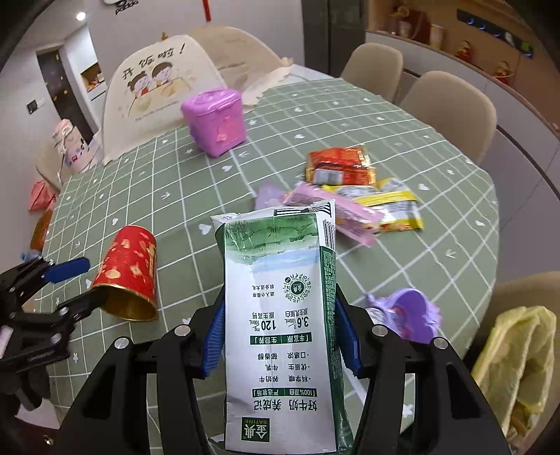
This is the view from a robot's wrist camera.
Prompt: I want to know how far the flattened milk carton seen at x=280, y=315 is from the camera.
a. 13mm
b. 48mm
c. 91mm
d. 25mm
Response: c. 91mm

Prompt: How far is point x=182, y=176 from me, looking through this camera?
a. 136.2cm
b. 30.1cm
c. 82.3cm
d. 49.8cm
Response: b. 30.1cm

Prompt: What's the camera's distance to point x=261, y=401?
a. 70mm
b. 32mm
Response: a. 70mm

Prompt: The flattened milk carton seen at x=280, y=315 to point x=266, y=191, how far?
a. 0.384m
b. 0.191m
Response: b. 0.191m

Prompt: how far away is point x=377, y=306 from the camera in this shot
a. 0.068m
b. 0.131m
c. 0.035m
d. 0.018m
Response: b. 0.131m

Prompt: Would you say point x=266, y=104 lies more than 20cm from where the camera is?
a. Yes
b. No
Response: a. Yes

